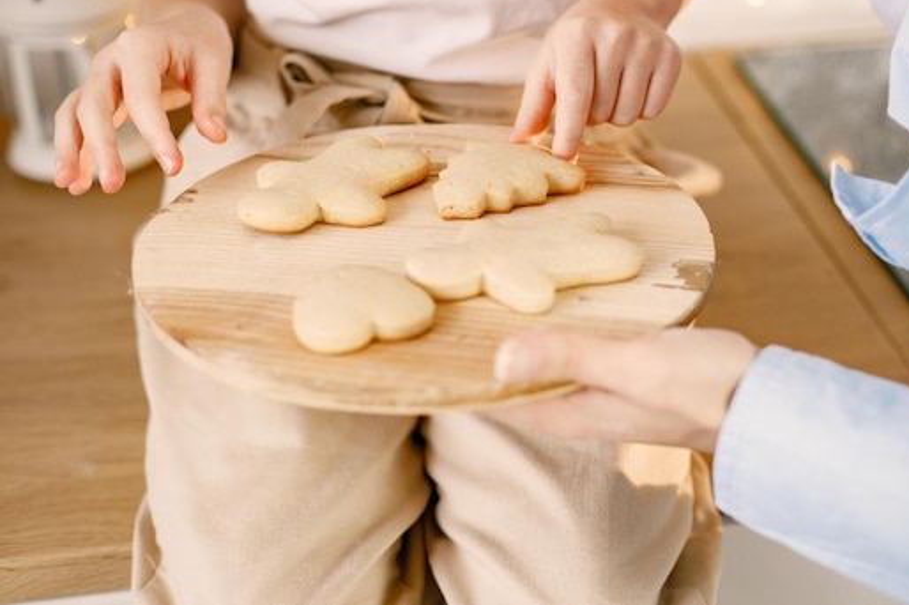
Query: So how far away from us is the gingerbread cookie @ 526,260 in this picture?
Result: 90.2 cm
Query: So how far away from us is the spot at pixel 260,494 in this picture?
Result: 99.1 cm
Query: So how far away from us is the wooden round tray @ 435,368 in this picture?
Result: 84.8 cm
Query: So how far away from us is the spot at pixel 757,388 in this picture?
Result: 87.4 cm
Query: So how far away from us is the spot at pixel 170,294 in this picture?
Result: 89.6 cm
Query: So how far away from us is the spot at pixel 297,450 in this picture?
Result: 98.8 cm
